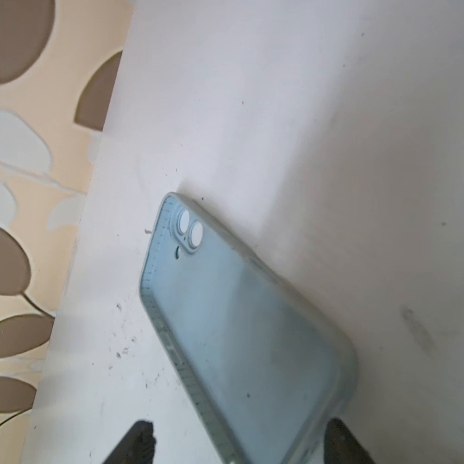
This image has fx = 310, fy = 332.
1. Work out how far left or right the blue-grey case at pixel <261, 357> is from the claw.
Approximately 1.2 cm to the right.
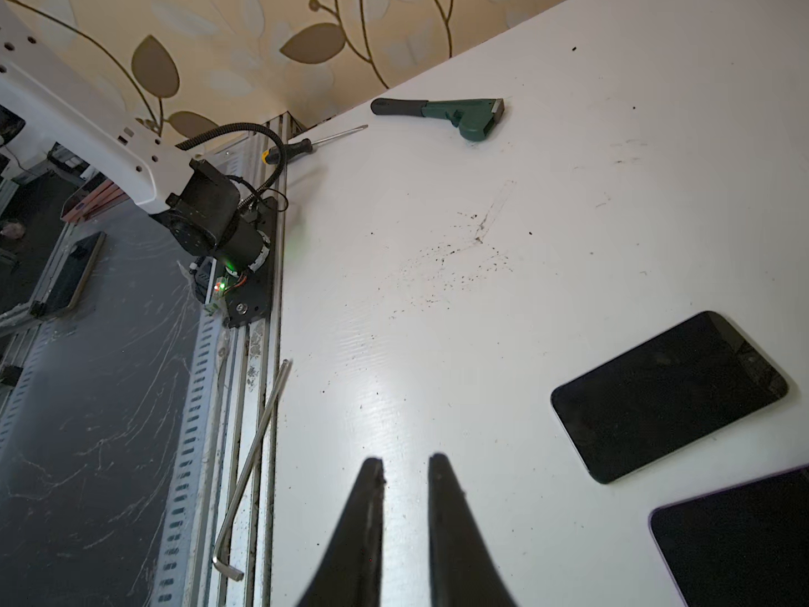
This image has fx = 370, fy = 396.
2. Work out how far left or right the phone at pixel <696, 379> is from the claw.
Approximately 22.0 cm to the right.
